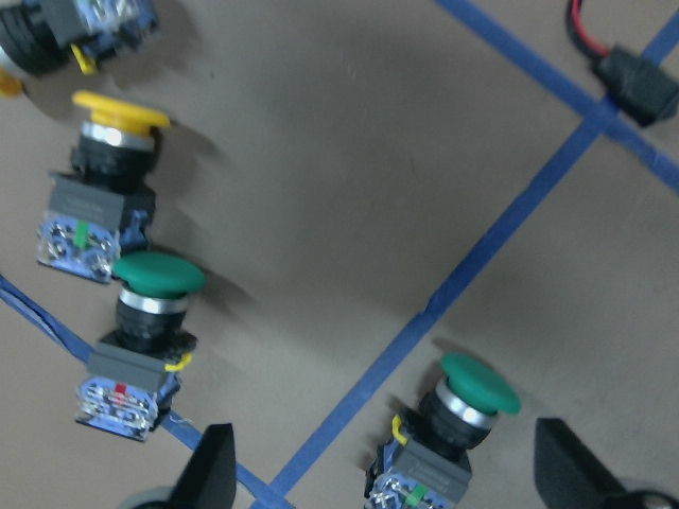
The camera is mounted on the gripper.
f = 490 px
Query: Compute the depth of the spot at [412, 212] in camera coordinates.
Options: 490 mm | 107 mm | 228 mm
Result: 228 mm
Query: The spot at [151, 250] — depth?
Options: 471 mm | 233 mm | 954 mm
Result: 233 mm
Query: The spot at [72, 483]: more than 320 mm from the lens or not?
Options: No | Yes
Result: No
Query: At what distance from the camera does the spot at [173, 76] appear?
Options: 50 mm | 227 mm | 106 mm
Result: 227 mm
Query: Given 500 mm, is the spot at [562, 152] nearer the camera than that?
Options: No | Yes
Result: Yes
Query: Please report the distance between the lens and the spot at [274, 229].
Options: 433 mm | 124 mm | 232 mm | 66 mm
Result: 232 mm
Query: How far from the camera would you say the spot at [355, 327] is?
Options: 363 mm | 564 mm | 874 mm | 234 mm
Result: 234 mm
